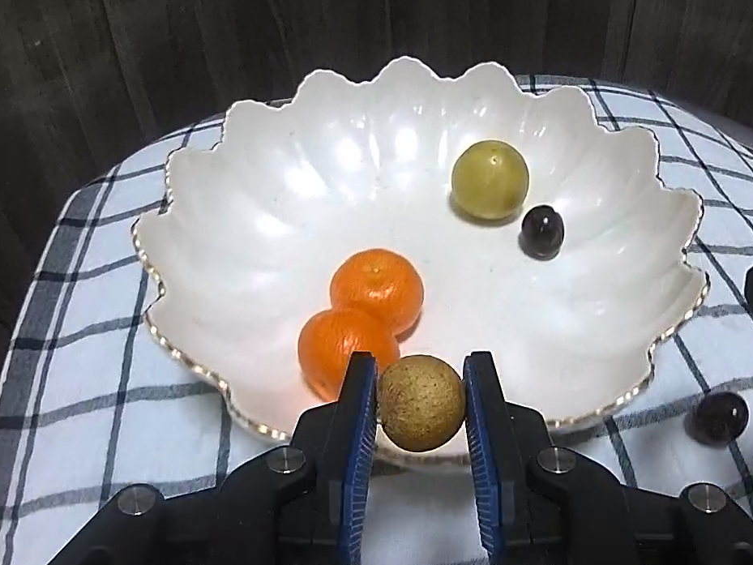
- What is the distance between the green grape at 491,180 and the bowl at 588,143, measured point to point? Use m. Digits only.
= 0.07
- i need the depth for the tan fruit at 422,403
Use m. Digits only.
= 0.10
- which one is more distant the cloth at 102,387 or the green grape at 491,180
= green grape
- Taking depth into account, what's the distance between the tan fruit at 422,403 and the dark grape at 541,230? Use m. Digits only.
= 0.19
